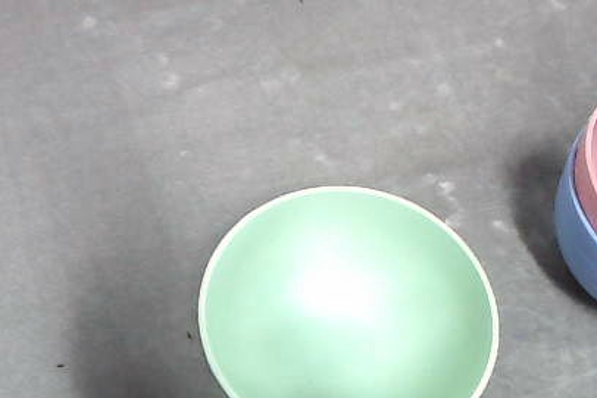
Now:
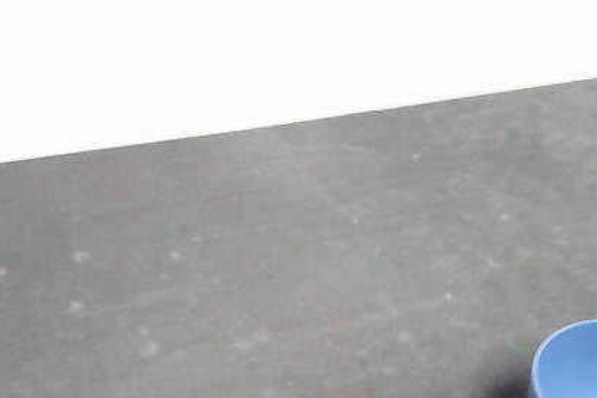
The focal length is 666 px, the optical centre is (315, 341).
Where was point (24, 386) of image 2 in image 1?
[41, 114]
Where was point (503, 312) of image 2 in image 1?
[556, 67]
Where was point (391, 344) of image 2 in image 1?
[429, 97]
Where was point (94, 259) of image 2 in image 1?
out of view
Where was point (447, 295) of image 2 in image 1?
[498, 41]
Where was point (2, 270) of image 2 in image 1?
out of view
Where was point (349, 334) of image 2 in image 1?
[384, 80]
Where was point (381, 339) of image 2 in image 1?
[418, 90]
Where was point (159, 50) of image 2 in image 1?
out of view
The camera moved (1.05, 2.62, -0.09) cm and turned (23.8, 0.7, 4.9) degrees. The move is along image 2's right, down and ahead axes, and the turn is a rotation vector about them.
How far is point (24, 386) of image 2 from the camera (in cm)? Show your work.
Same point in image 1: (41, 114)
Lens distortion: small
Corrected for the turn = (41, 114) rotated by (-23.8, -0.7, -4.9) degrees = (37, 422)
Shift in y = 422 - 386 = 36 px
Pixels from centre = 422 - 341 = 81 px
Depth = (focal length * move down - pixels from centre * move ahead) / shift = (666 * 2.62 - 81 * (-0.09)) / 36 = (1744.92 - (-7.29)) / 36 = 1752.21 / 36 = 48.7 cm
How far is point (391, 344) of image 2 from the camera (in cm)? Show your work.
Same point in image 1: (429, 97)
Lens distortion: small
Corrected for the turn = (429, 97) rotated by (-23.8, -0.7, -4.9) degrees = (405, 376)
Shift in y = 376 - 344 = 32 px
Pixels from centre = 376 - 341 = 35 px
Depth = (focal length * move down - pixels from centre * move ahead) / shift = (666 * 2.62 - 35 * (-0.09)) / 32 = (1744.92 - (-3.15)) / 32 = 1748.07 / 32 = 54.6 cm
